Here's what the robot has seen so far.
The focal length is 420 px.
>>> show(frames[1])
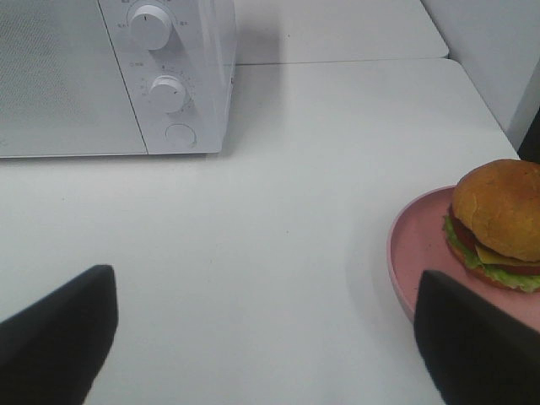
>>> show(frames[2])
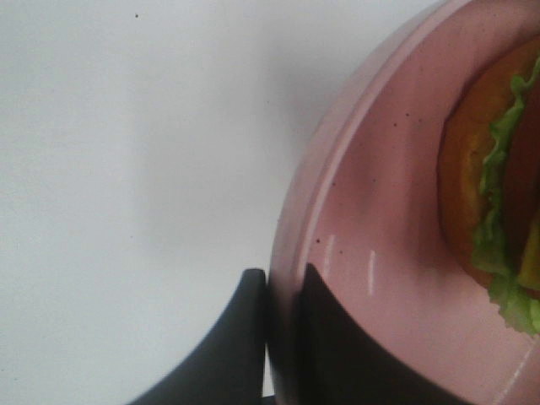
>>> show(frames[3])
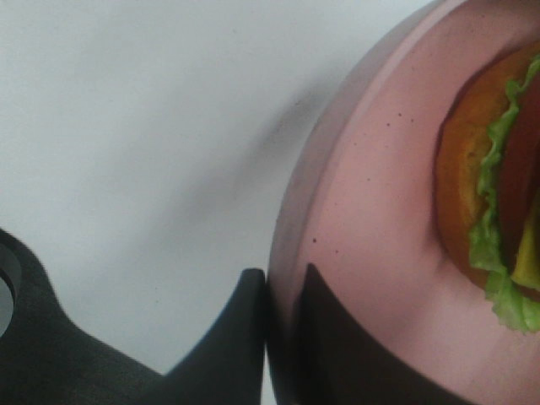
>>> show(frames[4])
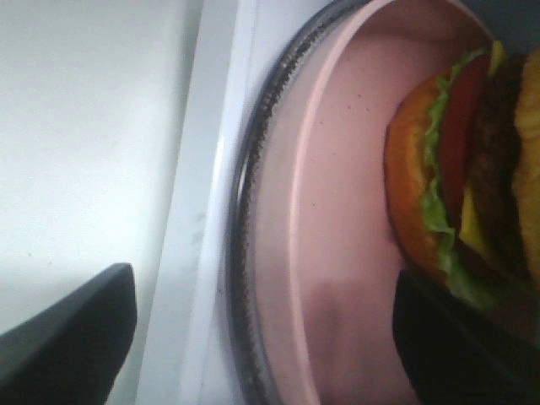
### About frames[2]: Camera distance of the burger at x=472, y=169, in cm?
13.4 centimeters.

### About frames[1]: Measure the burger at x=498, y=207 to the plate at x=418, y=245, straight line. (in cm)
9.5 centimeters.

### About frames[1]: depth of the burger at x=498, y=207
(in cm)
35.2 centimeters.

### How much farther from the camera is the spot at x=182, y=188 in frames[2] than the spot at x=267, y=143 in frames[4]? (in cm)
9.9 centimeters.

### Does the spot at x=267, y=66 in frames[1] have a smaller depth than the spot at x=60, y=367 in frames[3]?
No.

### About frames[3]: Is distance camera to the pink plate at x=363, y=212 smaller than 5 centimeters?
No.

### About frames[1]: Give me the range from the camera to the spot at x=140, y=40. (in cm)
40.3 centimeters.

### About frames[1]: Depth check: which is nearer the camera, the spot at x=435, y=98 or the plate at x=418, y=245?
The plate at x=418, y=245.

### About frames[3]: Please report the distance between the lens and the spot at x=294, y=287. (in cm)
9.3 centimeters.

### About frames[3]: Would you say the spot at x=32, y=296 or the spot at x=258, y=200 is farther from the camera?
The spot at x=258, y=200.

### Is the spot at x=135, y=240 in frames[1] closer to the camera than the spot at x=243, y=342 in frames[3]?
No.

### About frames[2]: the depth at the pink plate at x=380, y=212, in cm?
13.5 centimeters.

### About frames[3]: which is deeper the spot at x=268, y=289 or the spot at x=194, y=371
The spot at x=268, y=289.

